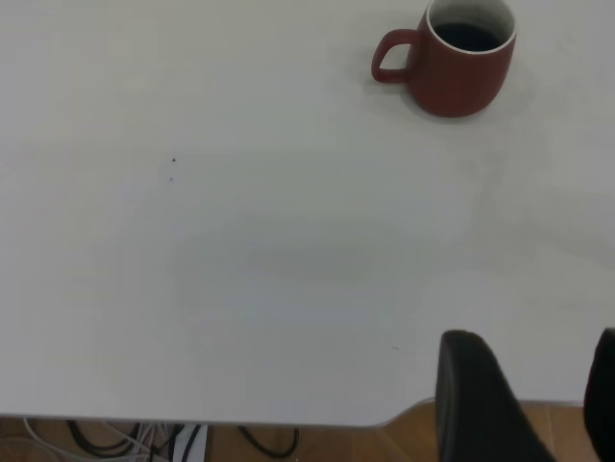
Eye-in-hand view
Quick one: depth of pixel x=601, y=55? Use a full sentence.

As far as I can tell, pixel x=601, y=55 is 0.605 m from the camera.

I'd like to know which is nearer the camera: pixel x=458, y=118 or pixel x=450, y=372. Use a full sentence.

Weighing pixel x=458, y=118 against pixel x=450, y=372 for camera distance, the nearer is pixel x=450, y=372.

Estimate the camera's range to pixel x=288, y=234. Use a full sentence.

In camera coordinates, pixel x=288, y=234 has a depth of 0.516 m.

